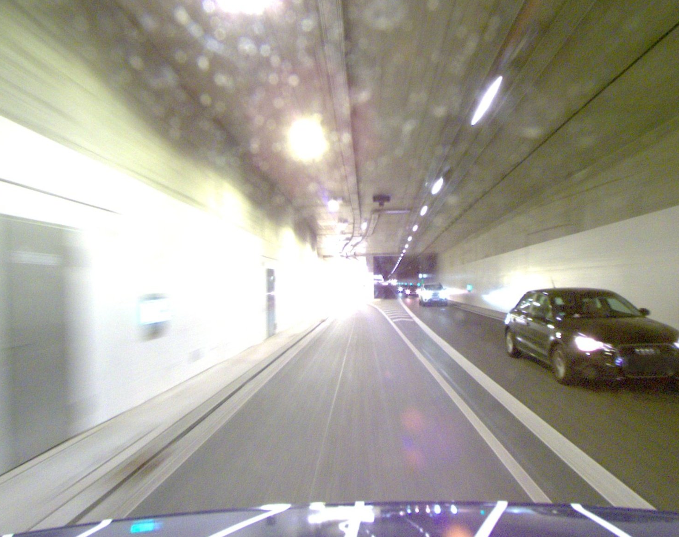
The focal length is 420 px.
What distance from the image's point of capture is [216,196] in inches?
354

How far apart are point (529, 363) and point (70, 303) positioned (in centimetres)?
683

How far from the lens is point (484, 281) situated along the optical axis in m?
25.3

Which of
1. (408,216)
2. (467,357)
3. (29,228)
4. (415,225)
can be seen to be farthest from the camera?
(415,225)

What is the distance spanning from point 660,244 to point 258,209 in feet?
32.9

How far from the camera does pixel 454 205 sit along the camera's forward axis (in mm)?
17697

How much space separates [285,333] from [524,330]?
9357 millimetres

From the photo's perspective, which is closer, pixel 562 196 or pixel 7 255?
pixel 7 255

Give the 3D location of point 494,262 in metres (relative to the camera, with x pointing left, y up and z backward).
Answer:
(-8.70, 0.34, -22.95)

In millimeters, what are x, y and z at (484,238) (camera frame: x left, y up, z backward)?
(-9003, 1808, -25551)

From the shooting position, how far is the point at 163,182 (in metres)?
6.67

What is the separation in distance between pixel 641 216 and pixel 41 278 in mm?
11500

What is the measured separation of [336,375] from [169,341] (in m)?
3.07

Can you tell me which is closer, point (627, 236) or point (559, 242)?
point (627, 236)

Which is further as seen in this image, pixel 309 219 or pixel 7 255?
pixel 309 219

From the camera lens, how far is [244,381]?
7.74 meters

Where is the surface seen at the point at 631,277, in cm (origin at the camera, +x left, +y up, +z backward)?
(-726, -23, -1003)

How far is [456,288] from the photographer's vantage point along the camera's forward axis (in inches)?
1412

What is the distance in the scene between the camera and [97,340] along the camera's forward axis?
4.95 m

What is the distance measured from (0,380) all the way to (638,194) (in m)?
12.1

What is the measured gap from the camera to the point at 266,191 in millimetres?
13327

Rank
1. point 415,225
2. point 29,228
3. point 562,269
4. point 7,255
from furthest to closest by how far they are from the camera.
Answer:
point 415,225 → point 562,269 → point 29,228 → point 7,255

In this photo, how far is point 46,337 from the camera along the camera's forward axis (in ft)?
13.8
